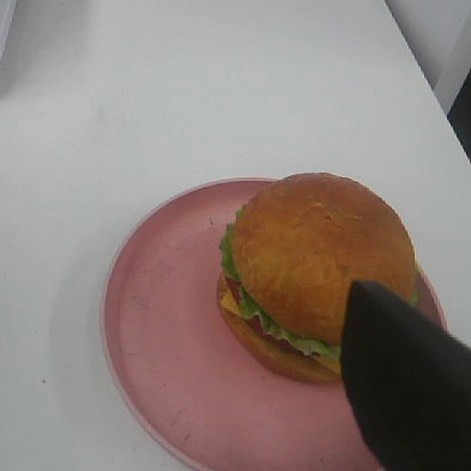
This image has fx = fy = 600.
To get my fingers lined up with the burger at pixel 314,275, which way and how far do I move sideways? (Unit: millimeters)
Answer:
76 millimeters right.
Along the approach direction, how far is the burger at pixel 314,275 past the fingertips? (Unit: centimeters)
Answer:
16.4 centimeters.
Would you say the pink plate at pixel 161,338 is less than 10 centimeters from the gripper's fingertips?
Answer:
No.
